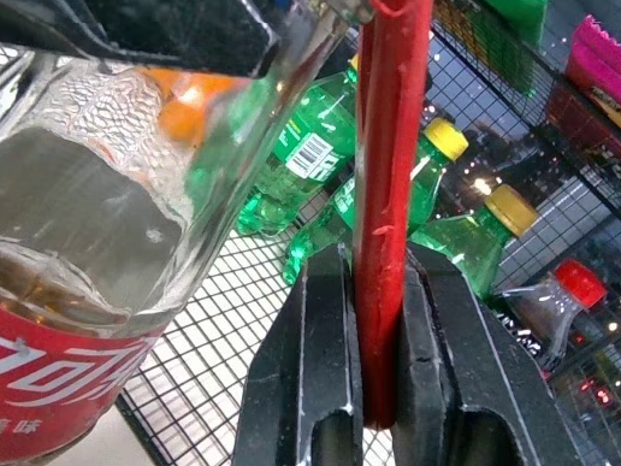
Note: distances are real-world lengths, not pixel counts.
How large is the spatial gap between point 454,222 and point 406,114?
0.871 ft

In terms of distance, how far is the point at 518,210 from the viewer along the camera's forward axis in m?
0.28

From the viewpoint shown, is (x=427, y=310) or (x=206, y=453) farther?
(x=206, y=453)

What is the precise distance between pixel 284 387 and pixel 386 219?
0.03 metres

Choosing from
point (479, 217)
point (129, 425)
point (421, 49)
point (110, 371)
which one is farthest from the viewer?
point (479, 217)

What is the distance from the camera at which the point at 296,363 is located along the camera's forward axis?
2.56 inches

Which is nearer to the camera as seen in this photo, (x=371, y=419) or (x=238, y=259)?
(x=371, y=419)

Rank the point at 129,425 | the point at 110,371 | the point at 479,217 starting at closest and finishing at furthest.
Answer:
the point at 110,371 → the point at 129,425 → the point at 479,217

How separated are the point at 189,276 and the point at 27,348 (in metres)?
0.03

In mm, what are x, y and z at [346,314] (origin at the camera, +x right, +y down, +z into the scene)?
(5, 12, 72)

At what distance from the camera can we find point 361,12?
0.06 meters

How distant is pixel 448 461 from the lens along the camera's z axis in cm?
6.3

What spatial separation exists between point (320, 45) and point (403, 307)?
4.6cm

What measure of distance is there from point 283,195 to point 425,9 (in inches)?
10.81

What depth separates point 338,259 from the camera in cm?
8.6

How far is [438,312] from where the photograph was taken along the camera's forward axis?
70 mm

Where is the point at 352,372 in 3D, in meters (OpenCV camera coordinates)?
(0.006, 0.019, 0.064)

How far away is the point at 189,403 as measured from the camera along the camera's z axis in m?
0.22

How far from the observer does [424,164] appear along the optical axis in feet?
1.03

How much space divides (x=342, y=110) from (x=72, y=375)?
0.25 m

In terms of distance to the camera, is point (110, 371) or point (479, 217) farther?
point (479, 217)

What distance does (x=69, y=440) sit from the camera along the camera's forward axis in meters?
0.11

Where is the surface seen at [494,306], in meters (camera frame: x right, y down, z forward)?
(0.119, 0.048, 0.308)
